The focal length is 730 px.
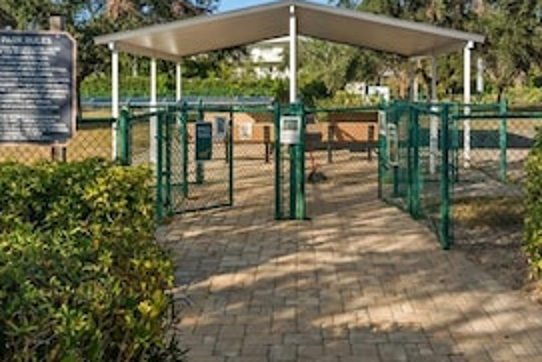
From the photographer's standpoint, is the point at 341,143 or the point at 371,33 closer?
the point at 371,33

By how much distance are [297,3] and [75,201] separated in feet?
19.5

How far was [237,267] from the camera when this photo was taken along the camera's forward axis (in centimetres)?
671

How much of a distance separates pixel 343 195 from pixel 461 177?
2.68 meters

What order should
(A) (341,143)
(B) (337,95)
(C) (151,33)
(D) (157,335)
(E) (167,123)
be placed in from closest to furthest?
(D) (157,335), (E) (167,123), (C) (151,33), (A) (341,143), (B) (337,95)

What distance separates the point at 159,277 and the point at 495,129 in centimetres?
2179

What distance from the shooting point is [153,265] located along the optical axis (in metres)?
2.66

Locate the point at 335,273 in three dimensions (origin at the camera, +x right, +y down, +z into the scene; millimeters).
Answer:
(561, 778, 6410)

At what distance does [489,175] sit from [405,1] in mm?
17734

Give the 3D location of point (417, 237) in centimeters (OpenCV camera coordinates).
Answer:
(156, 59, 780)

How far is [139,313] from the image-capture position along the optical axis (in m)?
2.29

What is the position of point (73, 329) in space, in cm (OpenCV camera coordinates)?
(-49, 36, 195)

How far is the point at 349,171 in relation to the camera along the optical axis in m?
13.8

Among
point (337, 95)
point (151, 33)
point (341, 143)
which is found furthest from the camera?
point (337, 95)

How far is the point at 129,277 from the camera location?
254 centimetres

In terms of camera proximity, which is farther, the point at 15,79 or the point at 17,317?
the point at 15,79

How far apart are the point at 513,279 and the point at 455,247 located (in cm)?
127

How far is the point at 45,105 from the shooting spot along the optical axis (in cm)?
596

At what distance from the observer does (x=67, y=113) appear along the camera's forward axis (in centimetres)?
598

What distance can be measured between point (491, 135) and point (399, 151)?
1154 centimetres

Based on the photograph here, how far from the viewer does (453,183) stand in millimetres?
11424

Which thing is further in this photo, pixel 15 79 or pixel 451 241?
pixel 451 241

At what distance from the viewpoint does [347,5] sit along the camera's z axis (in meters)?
30.2
